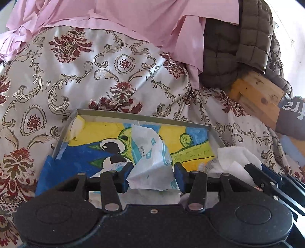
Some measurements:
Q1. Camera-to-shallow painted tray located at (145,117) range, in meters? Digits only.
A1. 0.332

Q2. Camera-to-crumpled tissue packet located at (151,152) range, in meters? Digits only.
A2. 0.134

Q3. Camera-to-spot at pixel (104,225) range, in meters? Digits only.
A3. 0.047

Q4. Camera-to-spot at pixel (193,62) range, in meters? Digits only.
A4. 0.522

